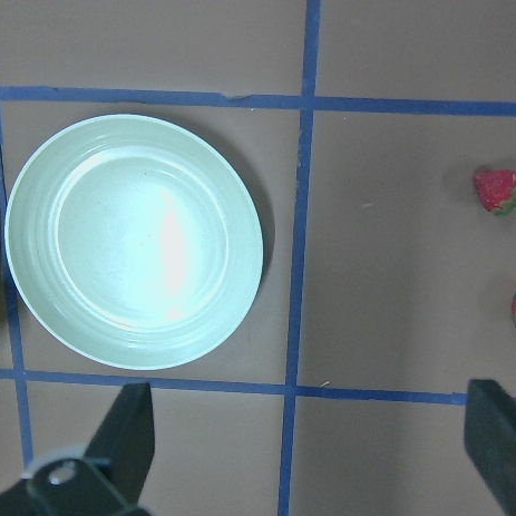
> the pale mint plate, width
~19.5 cm
> Say the depth of the pale mint plate.
~40.7 cm
